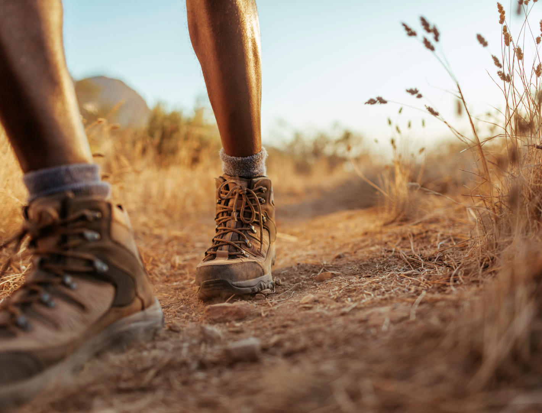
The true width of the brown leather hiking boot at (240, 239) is 93 millimeters.
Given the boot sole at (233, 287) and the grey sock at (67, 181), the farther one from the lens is the boot sole.
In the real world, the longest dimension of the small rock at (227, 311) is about 59 millimeters.
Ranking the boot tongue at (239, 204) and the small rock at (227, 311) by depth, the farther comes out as the boot tongue.
